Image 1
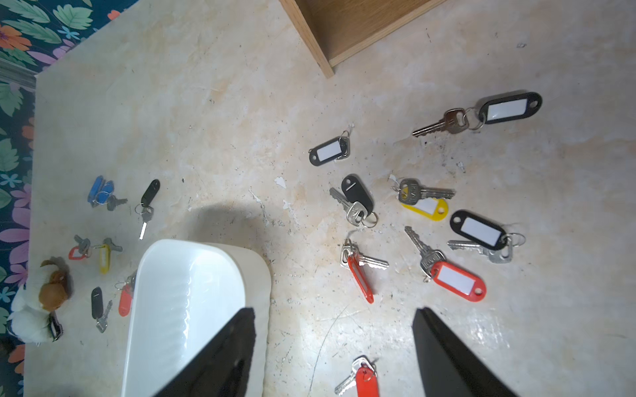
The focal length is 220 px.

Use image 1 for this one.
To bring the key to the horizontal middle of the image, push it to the left.
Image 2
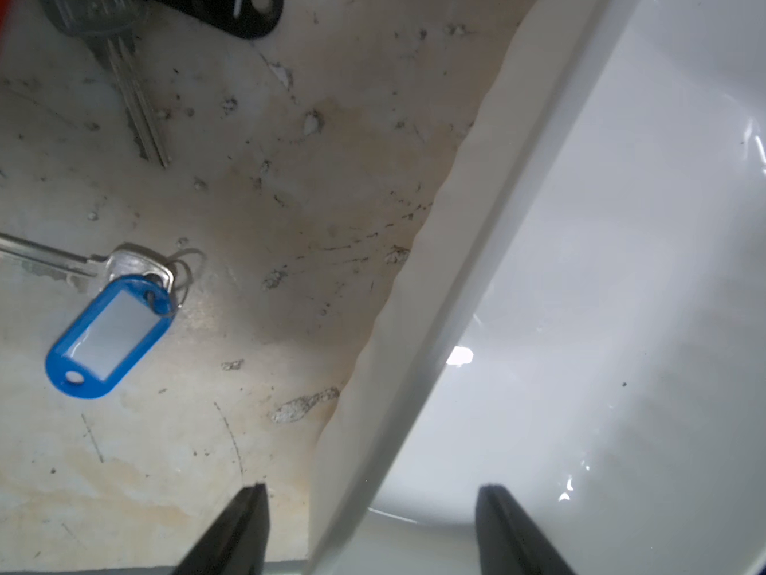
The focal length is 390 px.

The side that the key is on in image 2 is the left.
